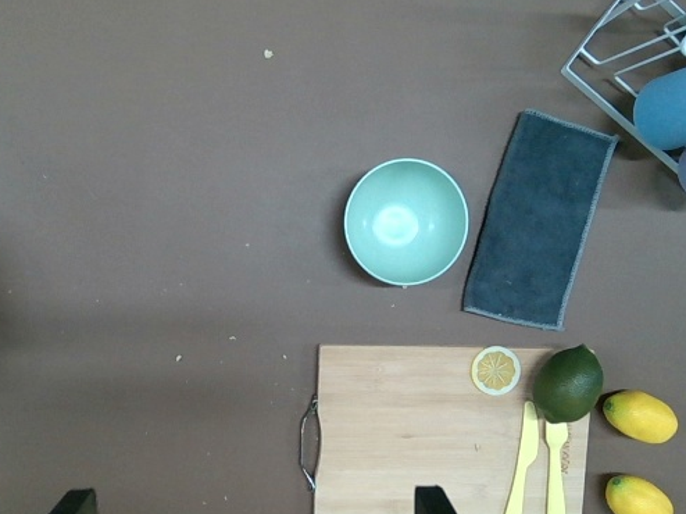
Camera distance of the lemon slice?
24.7 inches

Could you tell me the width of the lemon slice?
2.3 inches

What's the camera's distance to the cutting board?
24.8 inches

